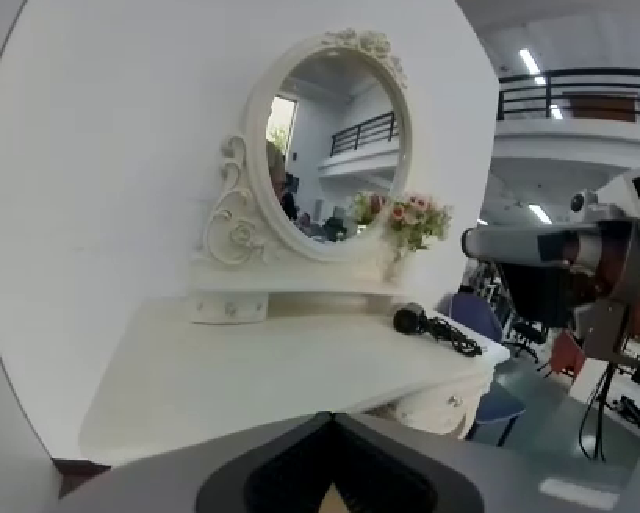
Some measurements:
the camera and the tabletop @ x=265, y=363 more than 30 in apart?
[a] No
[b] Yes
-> [a] No
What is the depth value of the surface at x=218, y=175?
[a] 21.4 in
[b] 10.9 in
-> [a] 21.4 in
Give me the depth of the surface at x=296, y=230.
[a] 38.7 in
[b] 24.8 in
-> [b] 24.8 in
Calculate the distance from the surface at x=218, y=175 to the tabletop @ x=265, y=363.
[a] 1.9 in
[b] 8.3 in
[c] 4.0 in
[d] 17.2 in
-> [d] 17.2 in
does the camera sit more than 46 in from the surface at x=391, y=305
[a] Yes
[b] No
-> [b] No
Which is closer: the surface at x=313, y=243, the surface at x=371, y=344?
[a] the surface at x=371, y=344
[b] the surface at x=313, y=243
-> [a] the surface at x=371, y=344
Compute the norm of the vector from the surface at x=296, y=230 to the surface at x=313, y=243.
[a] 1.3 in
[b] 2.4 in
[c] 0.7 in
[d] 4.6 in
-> [b] 2.4 in
